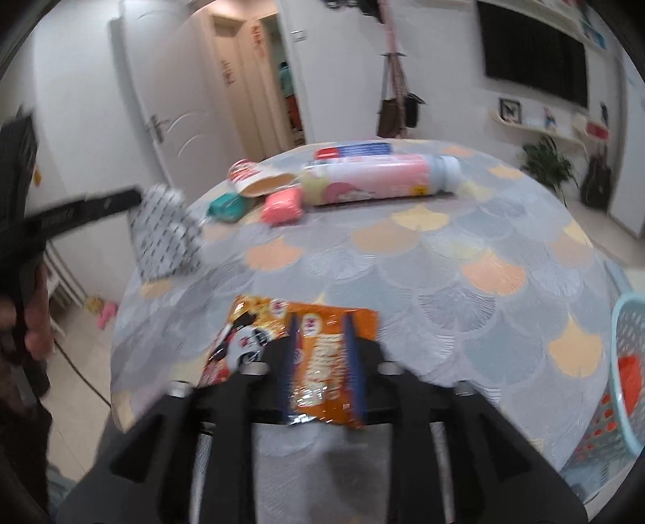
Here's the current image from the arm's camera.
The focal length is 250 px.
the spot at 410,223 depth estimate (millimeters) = 221
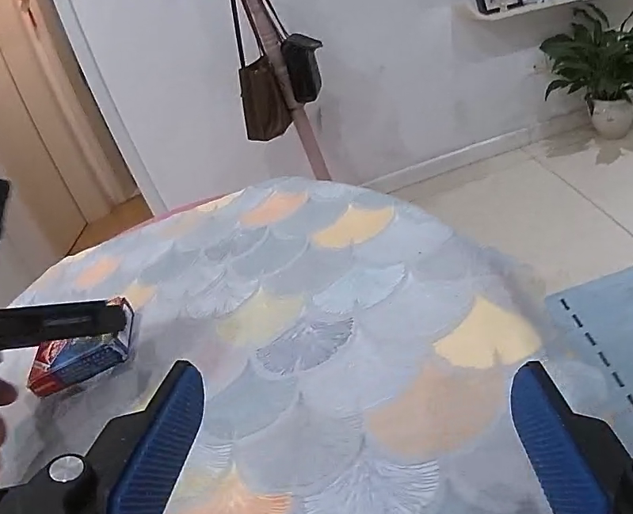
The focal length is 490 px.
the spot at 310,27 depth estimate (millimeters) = 1552
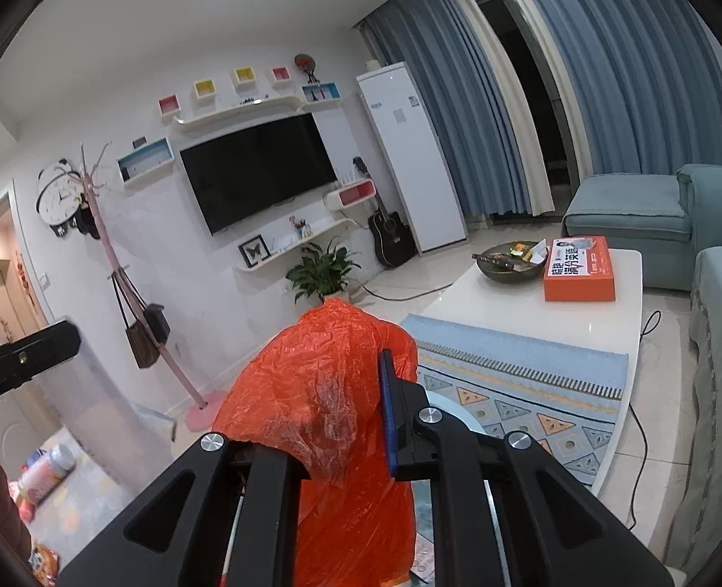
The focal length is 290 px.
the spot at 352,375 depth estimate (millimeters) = 96
